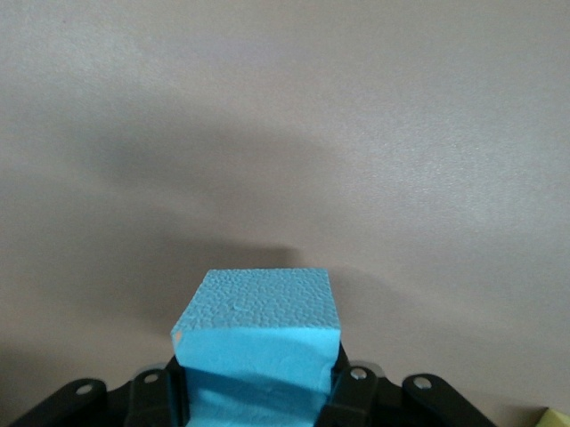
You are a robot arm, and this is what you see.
Along the viewing direction, how far away is the blue block @ (259, 326)? (in millimetres) A rough figure will do. Leave out the unit.

120

Depth to the surface at (506, 111), please. (in millimetres) A rough figure will do. Leave out the unit.

188

I'd like the distance from the camera to the surface at (484, 120). (in millimetres) A rough figure will do. Leave out the unit.

189

whats closer to the camera the surface at (284, 28) or the surface at (271, 280)

surface at (271, 280)

please estimate depth for the surface at (344, 60)
(in millimetres) A rough figure will do. Leave out the unit.

186

How much distance separates the camera from the surface at (462, 246)? (in millimetres) A rough figure will do. Leave out the unit.

202

What depth would a depth sensor at the camera report for the surface at (135, 185)? (in millimetres) A rough figure will do. Leave out the unit.

203

How much distance lies between the blue block @ (259, 326) and the surface at (271, 280), point to point? (in millimetres) A rough figure will do. Leave out the unit.

36

